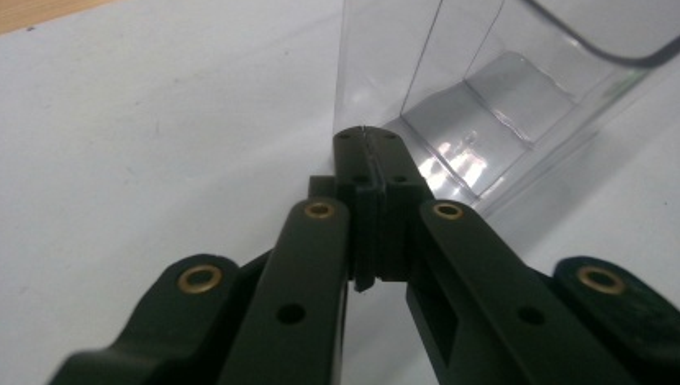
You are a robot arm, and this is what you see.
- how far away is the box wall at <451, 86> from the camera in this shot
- Approximately 18.0 centimetres.
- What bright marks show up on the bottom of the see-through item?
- White glare from reflected light
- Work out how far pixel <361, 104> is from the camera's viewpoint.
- The camera is 17.0 centimetres from pixel <361, 104>.
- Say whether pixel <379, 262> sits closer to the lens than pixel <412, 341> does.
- yes
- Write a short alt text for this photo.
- Black robot gripper beside a clear plastic container on a white surface
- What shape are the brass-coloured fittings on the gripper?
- Round rings
